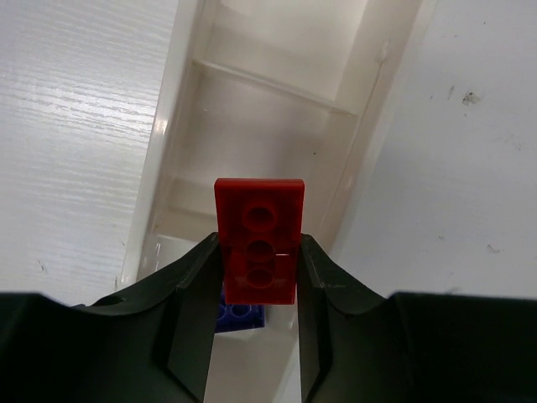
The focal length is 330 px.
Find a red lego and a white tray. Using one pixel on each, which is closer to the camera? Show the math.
Red lego: pixel (258, 210), depth ≈ 12.5 cm
White tray: pixel (280, 88), depth ≈ 18.8 cm
Compare the depths: 12.5 < 18.8
Closer to the camera: red lego
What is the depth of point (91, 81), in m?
0.179
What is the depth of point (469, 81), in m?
0.209
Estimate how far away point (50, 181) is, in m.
0.191
